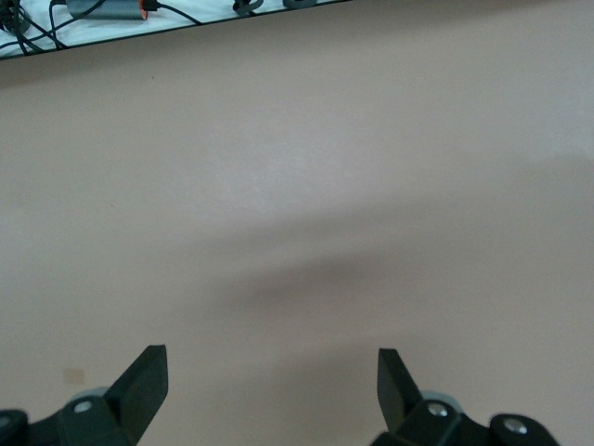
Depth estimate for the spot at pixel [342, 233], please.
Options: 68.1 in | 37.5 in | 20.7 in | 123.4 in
20.7 in
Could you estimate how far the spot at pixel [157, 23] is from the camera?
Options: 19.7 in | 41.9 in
19.7 in
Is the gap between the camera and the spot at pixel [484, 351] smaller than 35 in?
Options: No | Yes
Yes
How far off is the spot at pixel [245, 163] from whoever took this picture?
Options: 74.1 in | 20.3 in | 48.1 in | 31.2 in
20.3 in
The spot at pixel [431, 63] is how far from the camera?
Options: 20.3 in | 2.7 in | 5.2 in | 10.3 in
20.3 in
